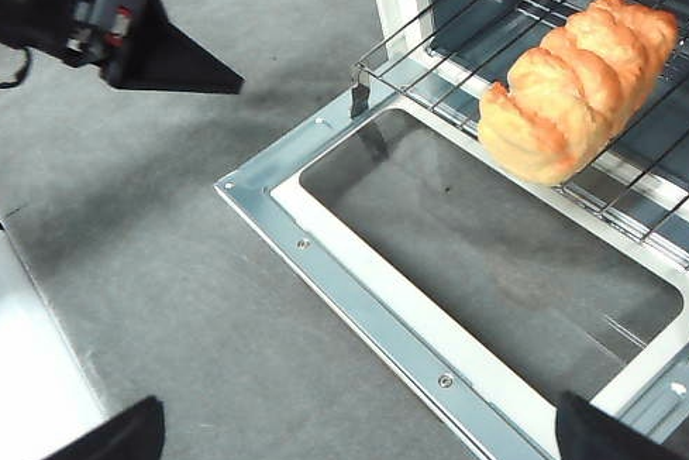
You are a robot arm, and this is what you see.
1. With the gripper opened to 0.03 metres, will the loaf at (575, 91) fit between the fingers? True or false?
False.
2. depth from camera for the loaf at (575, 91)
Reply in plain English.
The estimated depth of the loaf at (575, 91) from the camera is 28.9 centimetres.
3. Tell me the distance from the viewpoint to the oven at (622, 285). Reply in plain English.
Looking through the camera, the oven at (622, 285) is about 36.3 centimetres away.
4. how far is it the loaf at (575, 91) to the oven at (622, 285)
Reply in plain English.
The distance separating the loaf at (575, 91) and the oven at (622, 285) is roughly 12.8 centimetres.
